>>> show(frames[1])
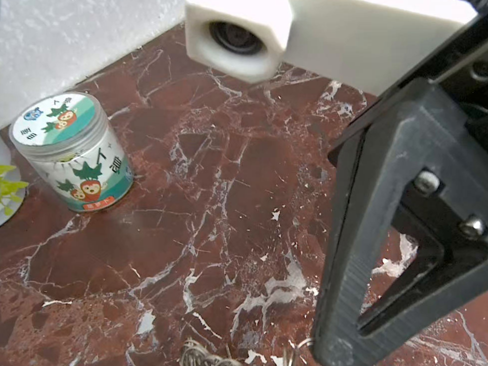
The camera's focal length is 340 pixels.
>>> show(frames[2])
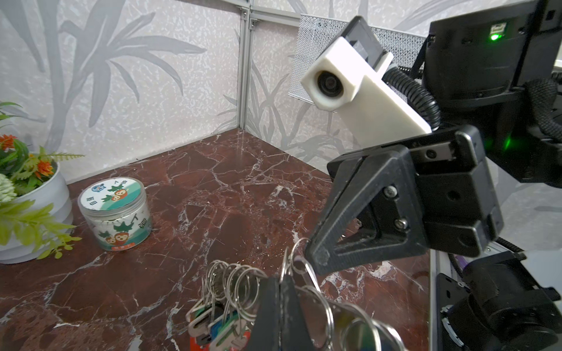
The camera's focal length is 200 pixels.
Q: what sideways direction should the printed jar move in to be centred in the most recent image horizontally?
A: right
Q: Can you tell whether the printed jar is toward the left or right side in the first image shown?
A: left
